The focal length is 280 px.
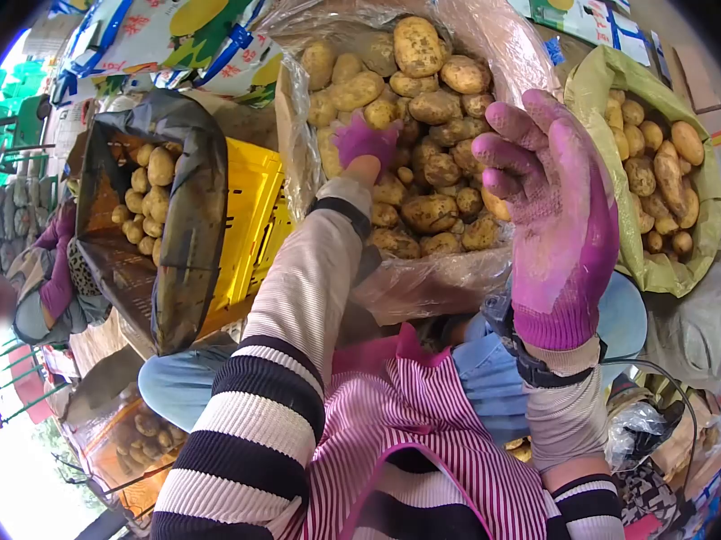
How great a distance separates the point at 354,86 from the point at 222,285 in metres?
0.459

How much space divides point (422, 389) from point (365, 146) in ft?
1.196

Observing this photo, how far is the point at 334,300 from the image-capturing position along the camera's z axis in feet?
0.859

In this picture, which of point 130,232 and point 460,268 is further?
point 130,232

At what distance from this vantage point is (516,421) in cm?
27.6

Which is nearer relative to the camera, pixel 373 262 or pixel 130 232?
pixel 373 262

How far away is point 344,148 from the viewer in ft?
1.375

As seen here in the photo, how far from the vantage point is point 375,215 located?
49.9 cm

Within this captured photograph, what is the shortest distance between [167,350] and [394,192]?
1.685 ft

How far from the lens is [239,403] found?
0.524 feet

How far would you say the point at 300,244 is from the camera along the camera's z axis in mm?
264

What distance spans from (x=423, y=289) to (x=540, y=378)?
272 mm

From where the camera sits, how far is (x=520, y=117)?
0.382 ft

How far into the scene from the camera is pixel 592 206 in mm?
91

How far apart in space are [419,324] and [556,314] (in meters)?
0.499

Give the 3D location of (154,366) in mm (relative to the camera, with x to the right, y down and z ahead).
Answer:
(-367, 164, 367)

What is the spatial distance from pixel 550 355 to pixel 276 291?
0.735 ft

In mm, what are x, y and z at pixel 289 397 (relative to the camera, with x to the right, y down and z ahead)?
(-50, 88, 173)

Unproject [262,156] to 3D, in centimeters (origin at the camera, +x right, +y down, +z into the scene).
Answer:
(-17.0, -20.2, 43.8)

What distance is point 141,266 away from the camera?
566 millimetres
